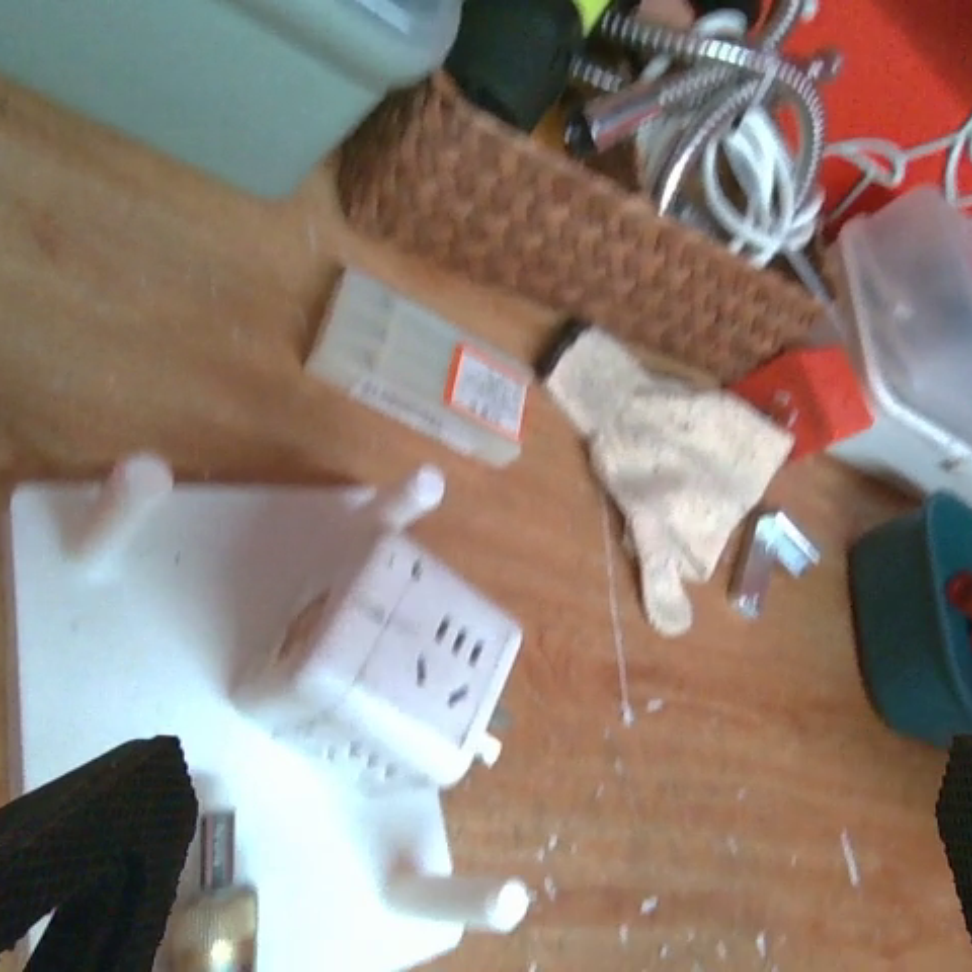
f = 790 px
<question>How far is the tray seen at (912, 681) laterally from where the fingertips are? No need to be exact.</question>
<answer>Right 0.20 metres</answer>
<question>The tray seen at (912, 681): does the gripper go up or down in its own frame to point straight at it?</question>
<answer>Down</answer>
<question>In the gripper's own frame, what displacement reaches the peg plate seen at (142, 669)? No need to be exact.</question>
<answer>Left 0.12 metres, down 0.07 metres and forward 0.11 metres</answer>
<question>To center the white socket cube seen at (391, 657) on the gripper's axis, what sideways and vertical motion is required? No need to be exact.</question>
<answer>Left 0.05 metres and down 0.06 metres</answer>
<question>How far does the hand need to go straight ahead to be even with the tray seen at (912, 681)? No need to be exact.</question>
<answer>About 0.30 metres</answer>
